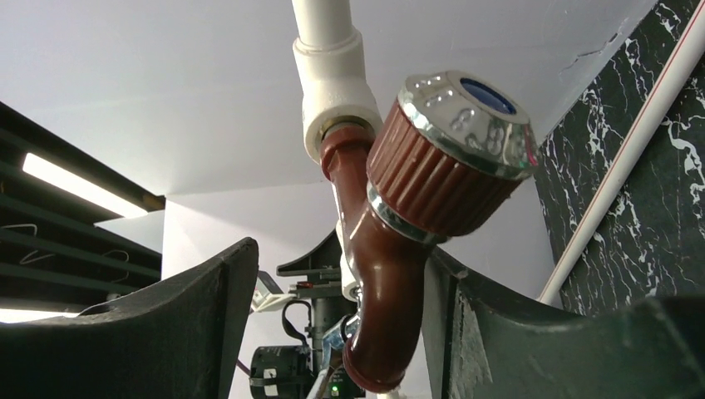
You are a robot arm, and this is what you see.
- Measure the gap from the fingertips to the reddish-brown faucet at (x=421, y=180). Round it.
- 0.08 metres
- Camera view: the ribbed knob at (x=451, y=160) left or right of the gripper?
- right
- Let me know the depth of the ribbed knob at (x=451, y=160). Round it.
- 0.08 metres
